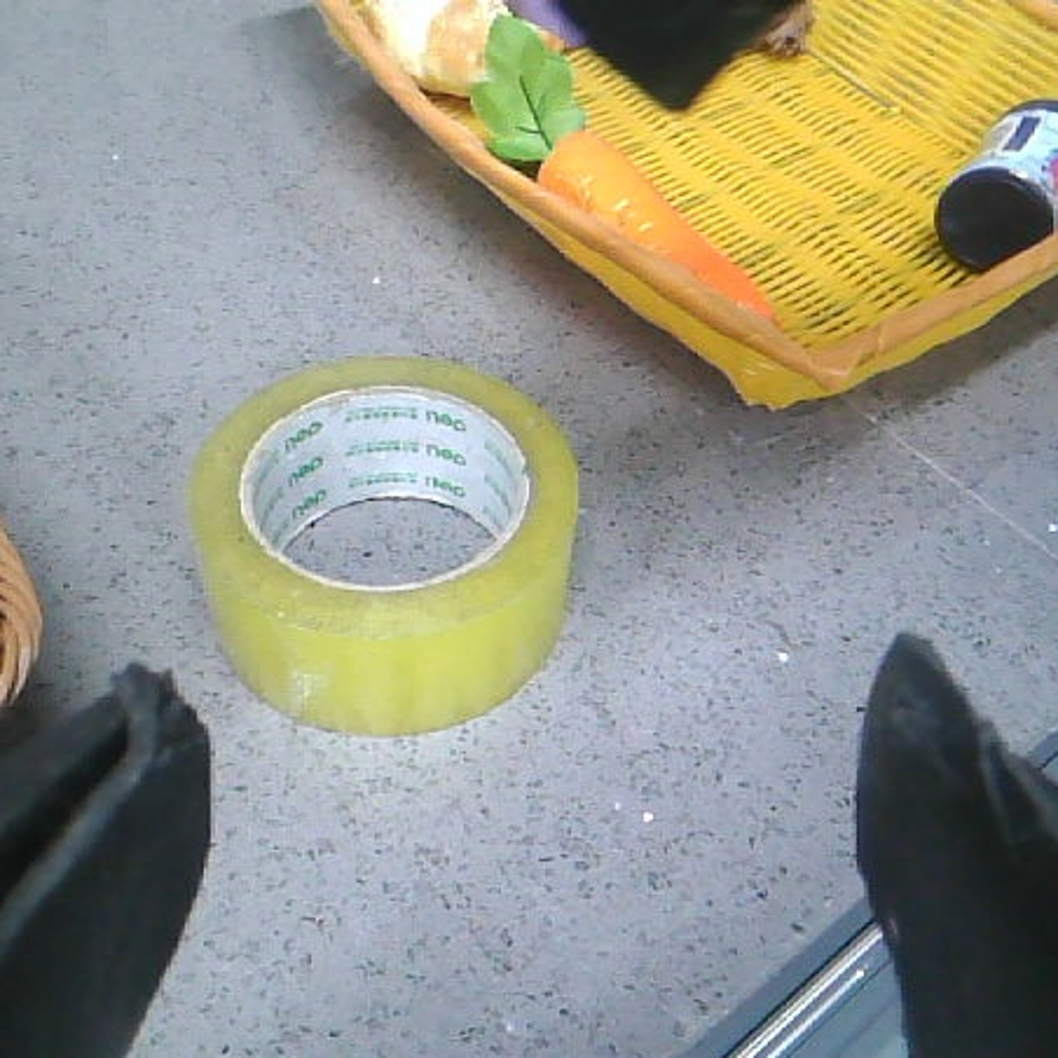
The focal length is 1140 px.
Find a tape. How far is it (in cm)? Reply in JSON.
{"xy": [415, 656], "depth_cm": 30.0}
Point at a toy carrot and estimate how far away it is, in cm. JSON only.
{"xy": [530, 115], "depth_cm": 48.4}
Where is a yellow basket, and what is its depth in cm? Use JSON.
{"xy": [811, 162], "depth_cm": 53.8}
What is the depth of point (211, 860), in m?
0.298
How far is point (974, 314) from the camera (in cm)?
39.2
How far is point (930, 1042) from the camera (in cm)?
9.3
